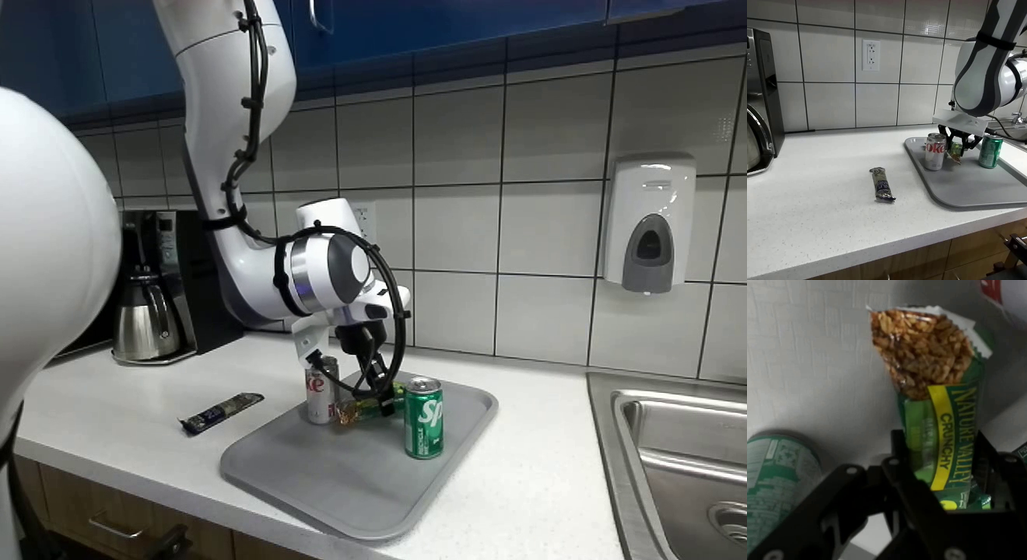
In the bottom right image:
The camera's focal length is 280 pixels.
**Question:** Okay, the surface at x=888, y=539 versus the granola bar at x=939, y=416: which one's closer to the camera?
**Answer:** granola bar at x=939, y=416

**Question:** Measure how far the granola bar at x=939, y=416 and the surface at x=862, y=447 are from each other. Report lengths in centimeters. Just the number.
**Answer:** 8.2

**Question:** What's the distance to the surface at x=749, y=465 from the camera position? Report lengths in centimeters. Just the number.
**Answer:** 15.7

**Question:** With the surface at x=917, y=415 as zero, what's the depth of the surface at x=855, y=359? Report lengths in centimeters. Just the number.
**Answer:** 2.6

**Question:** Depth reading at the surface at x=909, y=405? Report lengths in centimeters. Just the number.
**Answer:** 13.4

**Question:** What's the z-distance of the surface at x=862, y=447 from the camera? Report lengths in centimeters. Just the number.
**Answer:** 20.1

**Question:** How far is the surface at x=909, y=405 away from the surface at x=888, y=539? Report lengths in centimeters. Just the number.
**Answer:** 18.6

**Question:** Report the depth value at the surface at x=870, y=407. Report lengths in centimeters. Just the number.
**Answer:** 18.2

